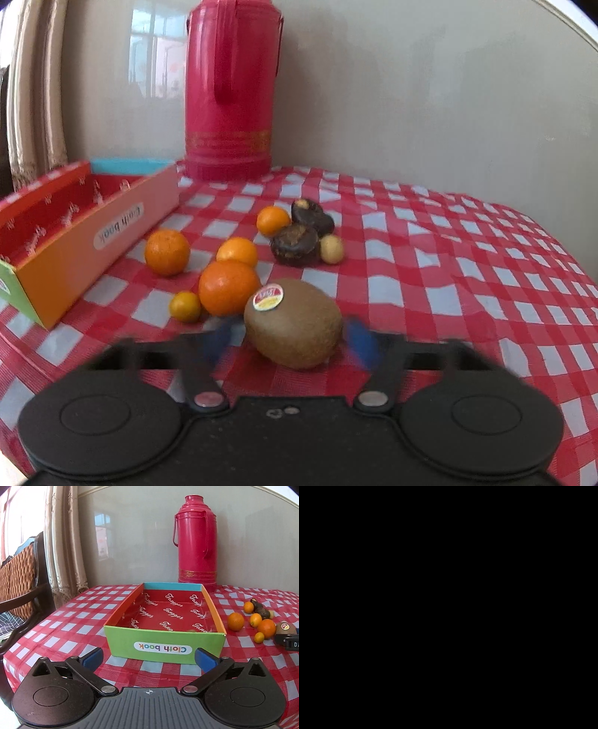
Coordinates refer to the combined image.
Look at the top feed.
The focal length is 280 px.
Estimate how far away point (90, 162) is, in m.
0.309
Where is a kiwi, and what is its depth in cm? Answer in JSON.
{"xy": [294, 323], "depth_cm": 13.3}
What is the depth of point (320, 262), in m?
0.244
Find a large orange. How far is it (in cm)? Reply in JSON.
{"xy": [229, 287], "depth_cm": 16.1}
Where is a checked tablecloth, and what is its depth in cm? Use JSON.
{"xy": [467, 269], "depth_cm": 24.9}
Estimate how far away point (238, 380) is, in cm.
13.9
